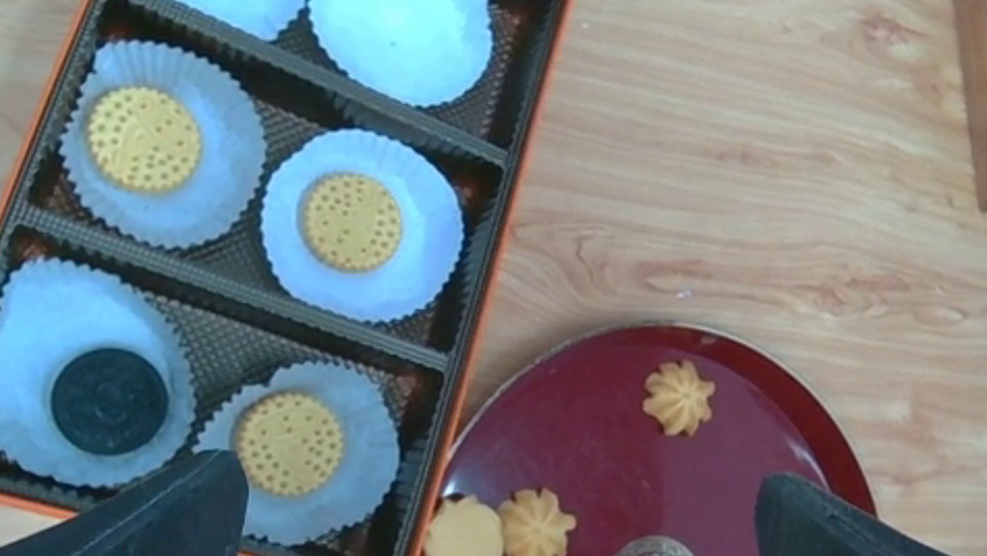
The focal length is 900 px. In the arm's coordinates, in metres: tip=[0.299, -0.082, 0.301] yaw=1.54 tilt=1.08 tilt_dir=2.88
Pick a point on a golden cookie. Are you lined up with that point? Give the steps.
Golden cookie: at (291, 430)
Where the gripper would land if it went straight down: (253, 494)
Error right in the image ≈ 0.013 m
Error up in the image ≈ 0.029 m
Image right, in the arm's axes = (cos(yaw), sin(yaw)) = (cos(1.54), sin(1.54)) = (0.031, 1.000)
Image up, in the arm's axes = (-sin(yaw), cos(yaw)) = (-1.000, 0.031)
Move = error right × image right + error up × image up = 0.013 × (0.031, 1.000) + 0.029 × (-1.000, 0.031) = (-0.029, 0.014) m
New position = tip + move = (0.299, -0.082) + (-0.029, 0.014) = (0.270, -0.068) m
Length of the move = √((-0.029)² + 0.014²) = 0.032 m
Lined up (within 0.02 m)? 0.032 ≥ 0.02, so no
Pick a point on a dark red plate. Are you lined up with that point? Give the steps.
Dark red plate: at (656, 490)
Where the gripper would land if it went straight down: (253, 494)
Error right in the image ≈ 0.217 m
Error up in the image ≈ 0.008 m
Image right, in the arm's axes = (cos(yaw), sin(yaw)) = (cos(1.54), sin(1.54)) = (0.031, 1.000)
Image up, in the arm's axes = (-sin(yaw), cos(yaw)) = (-1.000, 0.031)
Move = error right × image right + error up × image up = 0.217 × (0.031, 1.000) + 0.008 × (-1.000, 0.031) = (-0.001, 0.217) m
New position = tip + move = (0.299, -0.082) + (-0.001, 0.217) = (0.298, 0.135) m
Length of the move = √((-0.001)² + 0.217²) = 0.217 m
Lined up (within 0.02 m)? 0.217 ≥ 0.02, so no
